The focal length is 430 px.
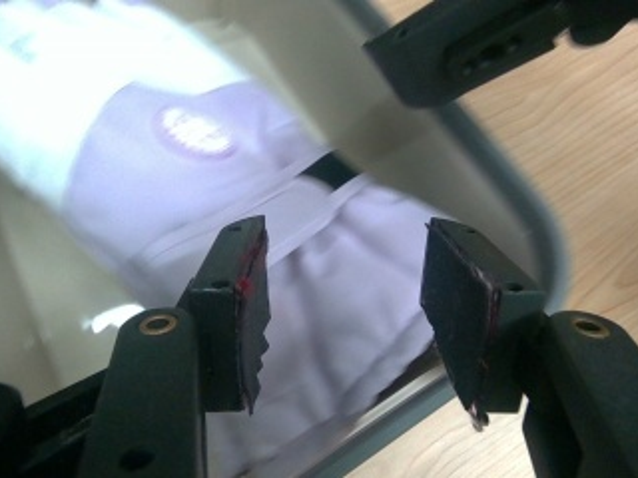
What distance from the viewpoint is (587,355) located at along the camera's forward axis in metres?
0.064

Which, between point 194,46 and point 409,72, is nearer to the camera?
point 409,72

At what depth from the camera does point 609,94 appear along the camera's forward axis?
0.318m

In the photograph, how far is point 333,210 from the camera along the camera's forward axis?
15.8cm

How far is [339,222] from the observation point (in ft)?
0.516

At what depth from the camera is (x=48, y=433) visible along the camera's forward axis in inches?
2.41

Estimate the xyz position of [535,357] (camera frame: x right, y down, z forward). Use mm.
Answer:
(36, 20, 74)

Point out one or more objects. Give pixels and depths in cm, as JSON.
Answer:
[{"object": "grey-rimmed beige bin", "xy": [523, 200], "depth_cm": 15.8}]

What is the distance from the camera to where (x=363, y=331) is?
0.137 meters

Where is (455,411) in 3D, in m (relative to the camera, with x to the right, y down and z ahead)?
(0.065, 0.082, 0.208)

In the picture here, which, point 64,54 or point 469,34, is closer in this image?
point 469,34

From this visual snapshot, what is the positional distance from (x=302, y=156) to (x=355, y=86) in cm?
6.3

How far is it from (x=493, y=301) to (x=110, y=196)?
0.402 feet

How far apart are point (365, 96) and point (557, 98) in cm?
17.7

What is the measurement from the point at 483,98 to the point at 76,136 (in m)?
0.254

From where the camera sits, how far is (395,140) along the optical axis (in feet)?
0.669

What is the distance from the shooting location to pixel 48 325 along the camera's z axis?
0.195 meters

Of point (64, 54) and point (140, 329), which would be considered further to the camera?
point (64, 54)
